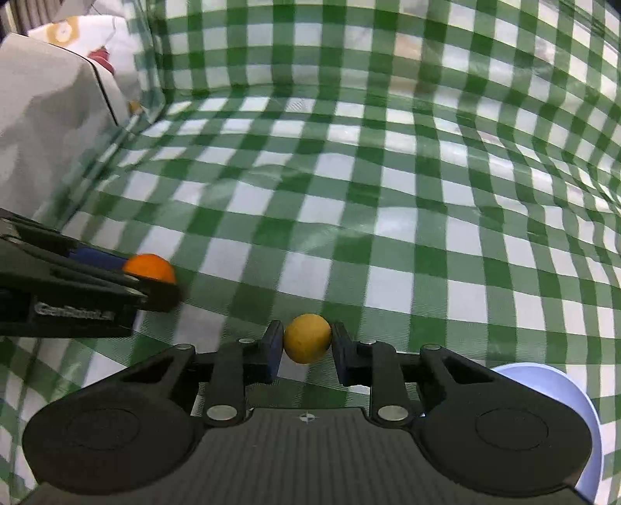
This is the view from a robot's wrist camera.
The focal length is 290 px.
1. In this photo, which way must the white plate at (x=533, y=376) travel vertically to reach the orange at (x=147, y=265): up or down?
up
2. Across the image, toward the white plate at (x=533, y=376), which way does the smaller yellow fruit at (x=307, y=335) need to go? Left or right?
right
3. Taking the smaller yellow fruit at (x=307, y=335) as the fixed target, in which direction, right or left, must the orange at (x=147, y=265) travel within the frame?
right
